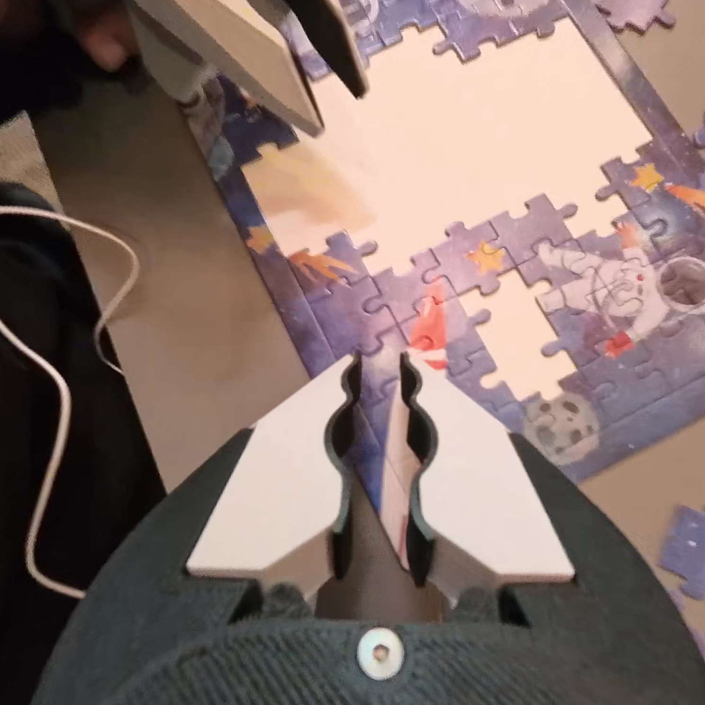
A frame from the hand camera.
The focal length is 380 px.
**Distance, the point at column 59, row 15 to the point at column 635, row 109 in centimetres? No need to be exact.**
27 cm.

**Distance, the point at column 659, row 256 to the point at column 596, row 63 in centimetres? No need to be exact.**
11 cm.

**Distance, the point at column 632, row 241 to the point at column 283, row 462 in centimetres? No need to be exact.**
19 cm.

